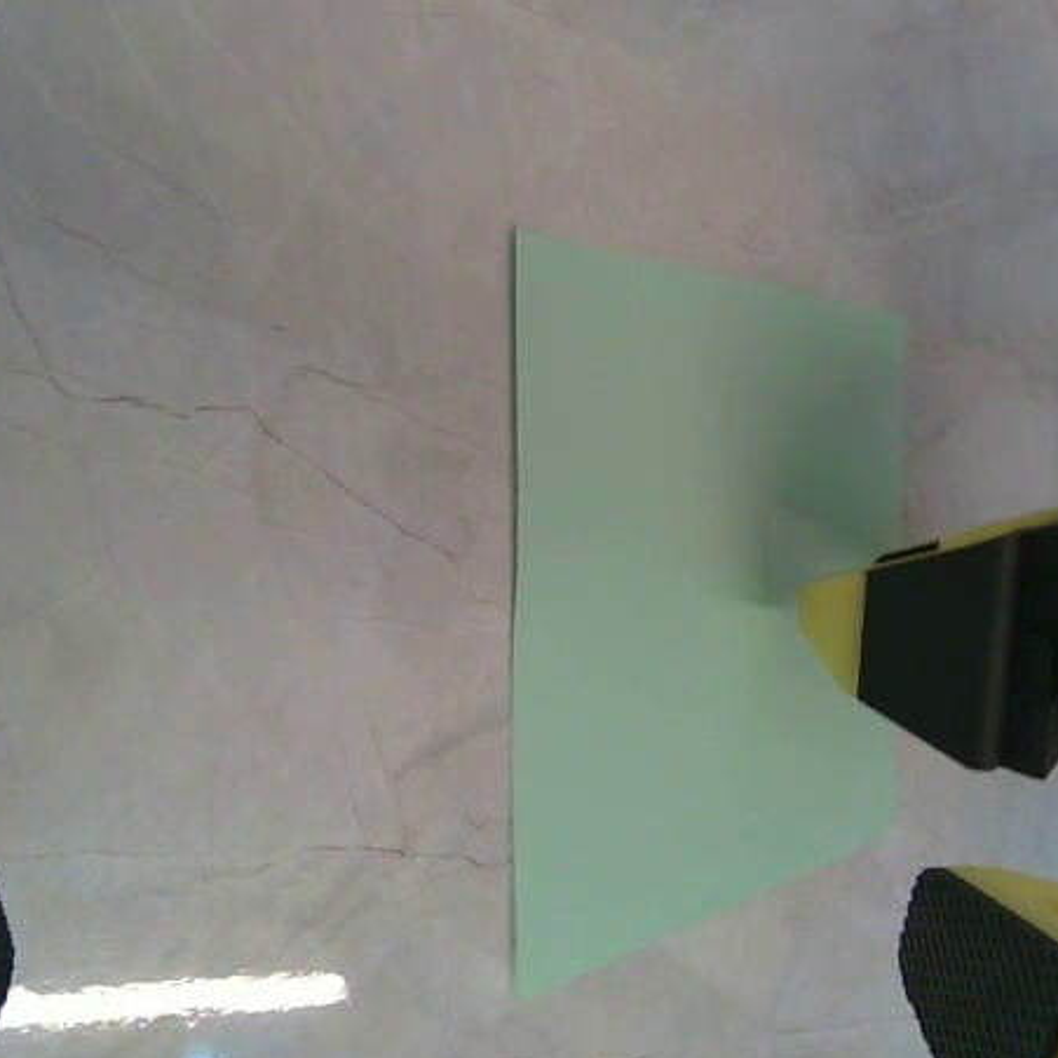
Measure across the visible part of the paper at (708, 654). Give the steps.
True size ≈ 18.9 cm
Endpoints: (707, 917), (711, 276)
Apparent size = sqrt((711 - 707)^2 + (917 - 276)^2) = 641 px
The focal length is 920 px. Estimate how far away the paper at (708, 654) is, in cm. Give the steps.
Depth = focal length * true size / apparent size = 920 * 18.9 / 641 = 27.1 cm
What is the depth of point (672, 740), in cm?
26.2
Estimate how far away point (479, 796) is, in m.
0.219
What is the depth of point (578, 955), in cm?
24.3
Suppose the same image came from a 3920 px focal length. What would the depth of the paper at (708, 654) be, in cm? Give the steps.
Depth = focal length * true size / apparent size = 3920 * 18.9 / 641 = 115.6 cm
